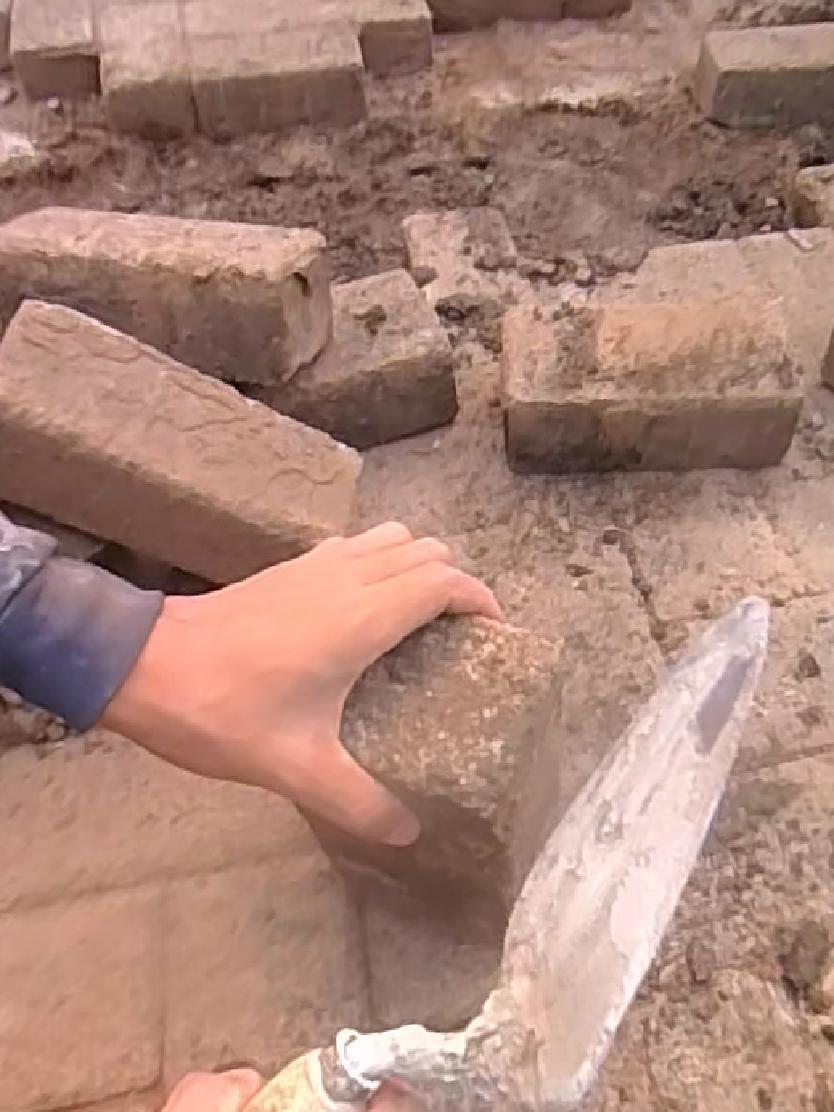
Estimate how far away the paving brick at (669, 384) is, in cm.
69.3
